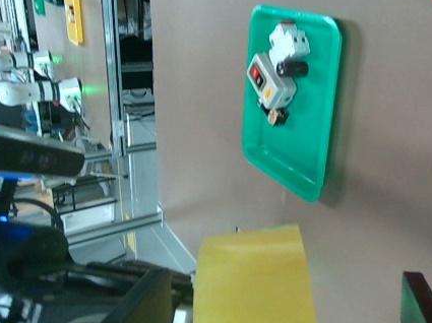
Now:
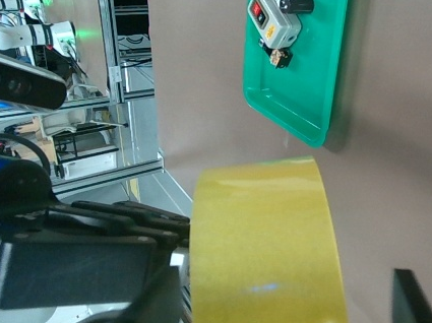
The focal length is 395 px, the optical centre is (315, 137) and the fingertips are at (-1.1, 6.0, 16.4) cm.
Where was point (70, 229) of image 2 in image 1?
[86, 289]
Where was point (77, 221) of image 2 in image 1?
[93, 282]
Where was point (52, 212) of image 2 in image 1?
[71, 274]
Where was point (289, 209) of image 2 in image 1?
[276, 272]
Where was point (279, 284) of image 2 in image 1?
out of view
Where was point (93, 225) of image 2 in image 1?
[106, 286]
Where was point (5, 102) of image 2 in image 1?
[34, 175]
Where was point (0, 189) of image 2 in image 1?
[28, 253]
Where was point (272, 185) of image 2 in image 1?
[263, 251]
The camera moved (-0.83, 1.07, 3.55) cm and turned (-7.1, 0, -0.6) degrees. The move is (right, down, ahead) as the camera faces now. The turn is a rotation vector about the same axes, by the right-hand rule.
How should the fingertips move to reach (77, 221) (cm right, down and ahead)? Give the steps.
Match in image 1: (93, 282)
Lens distortion: small
Without the rotation = (93, 282) rotated by (7.1, 0, 0.6) degrees = (100, 226)
Shift in x = 100 − 77 = 23 px
Pixels from centre = 100 − 315 = -215 px
Depth = (focal length × move right − pixels from centre × move ahead) / shift = (395 × (-0.83) − (-215) × 3.55) / 23 = (-327.85 − (-763.25)) / 23 = 435.4 / 23 = 18.9 cm
Right of the camera = (x − centre x) × depth / focal length = (77 − 315) × 18.9 / 395 = -11.4 cm
Down from the camera = (y − centre y) × depth / focal length = (221 − 137) × 18.9 / 395 = 4.0 cm
Offset = (right, down, depth) − fingertips = (-11.4, 4.0, 18.9) − (-1.1, 6.0, 16.4) = (-10.3, -2.0, 2.5) cm
Between the fingers? no
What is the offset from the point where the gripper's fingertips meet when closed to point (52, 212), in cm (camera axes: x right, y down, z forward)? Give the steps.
Match in image 1: (71, 274)
Lens distortion: small
Without the rotation = (71, 274) rotated by (7.1, 0, 0.6) degrees = (78, 219)
Shift in x = 78 − 52 = 26 px
Pixels from centre = 78 − 315 = -237 px
Depth = (focal length × move right − pixels from centre × move ahead) / shift = (395 × (-0.83) − (-237) × 3.55) / 26 = (-327.85 − (-841.35)) / 26 = 513.5 / 26 = 19.8 cm
Right of the camera ≈ -13.4 cm
Down from the camera ≈ 3.8 cm
Offset = (right, down, depth) − fingertips = (-13.4, 3.8, 19.8) − (-1.1, 6.0, 16.4) = (-12.3, -2.2, 3.4) cm
Between the fingers? no
